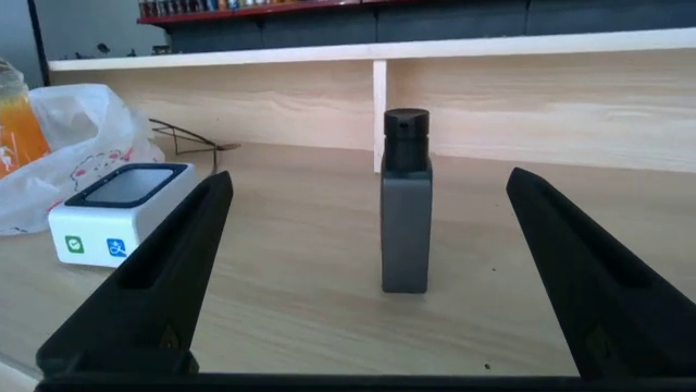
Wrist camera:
Of the two, the scanner at (125, 212) and the spot at pixel (629, 133), the one nearest the camera is the scanner at (125, 212).
In this photo, of the grey bottle at (406, 201) and the spot at pixel (253, 208), the one closer to the camera is the grey bottle at (406, 201).
A string stretched from the scanner at (125, 212) to the grey bottle at (406, 201) would measure 9.5 inches.
